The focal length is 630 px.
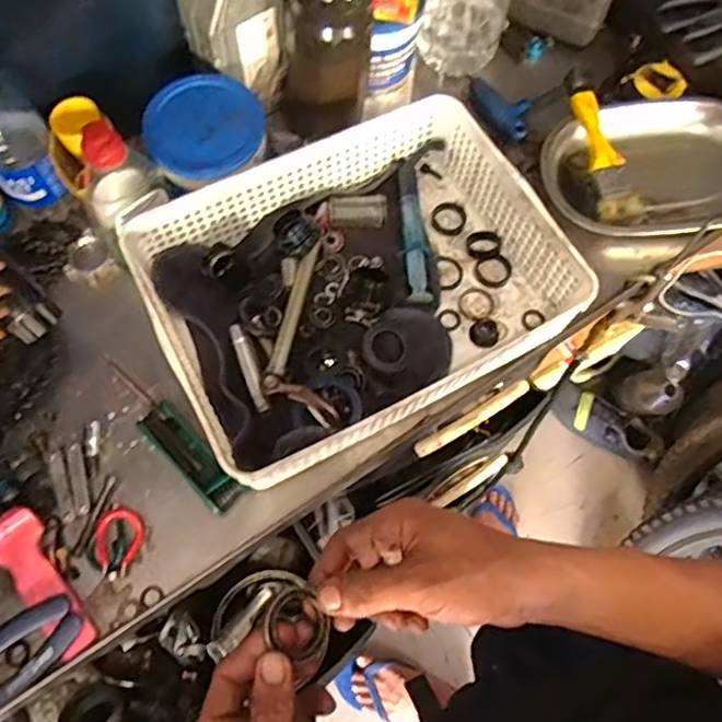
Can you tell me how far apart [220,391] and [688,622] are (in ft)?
1.22

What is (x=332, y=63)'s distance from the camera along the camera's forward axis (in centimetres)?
56.1

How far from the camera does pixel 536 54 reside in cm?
72.2

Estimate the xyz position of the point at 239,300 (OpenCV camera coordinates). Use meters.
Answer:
(-0.110, -0.055, 0.569)

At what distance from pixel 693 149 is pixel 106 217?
582 mm

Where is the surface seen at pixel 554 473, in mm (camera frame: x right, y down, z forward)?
(418, 243, 1368)

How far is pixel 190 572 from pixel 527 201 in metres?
0.41

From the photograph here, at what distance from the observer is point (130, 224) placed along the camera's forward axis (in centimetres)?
52.4

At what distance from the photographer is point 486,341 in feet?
1.88

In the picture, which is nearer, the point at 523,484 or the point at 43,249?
the point at 43,249

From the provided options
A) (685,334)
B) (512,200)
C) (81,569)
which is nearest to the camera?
(81,569)

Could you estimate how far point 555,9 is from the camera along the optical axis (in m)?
0.69

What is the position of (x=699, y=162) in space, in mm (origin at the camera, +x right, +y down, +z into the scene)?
(353, -207, 659)

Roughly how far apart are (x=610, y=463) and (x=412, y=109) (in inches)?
40.48

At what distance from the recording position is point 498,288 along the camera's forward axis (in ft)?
1.95

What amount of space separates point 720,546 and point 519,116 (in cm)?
79.0

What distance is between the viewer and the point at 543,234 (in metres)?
0.54

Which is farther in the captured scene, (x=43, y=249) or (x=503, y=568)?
(x=43, y=249)

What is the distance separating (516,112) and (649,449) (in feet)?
3.11

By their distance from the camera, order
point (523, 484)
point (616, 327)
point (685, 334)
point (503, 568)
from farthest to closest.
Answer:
point (523, 484) > point (685, 334) > point (616, 327) > point (503, 568)

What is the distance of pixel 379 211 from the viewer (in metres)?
0.60

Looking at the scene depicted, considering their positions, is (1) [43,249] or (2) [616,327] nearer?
(1) [43,249]

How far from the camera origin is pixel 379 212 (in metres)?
0.60
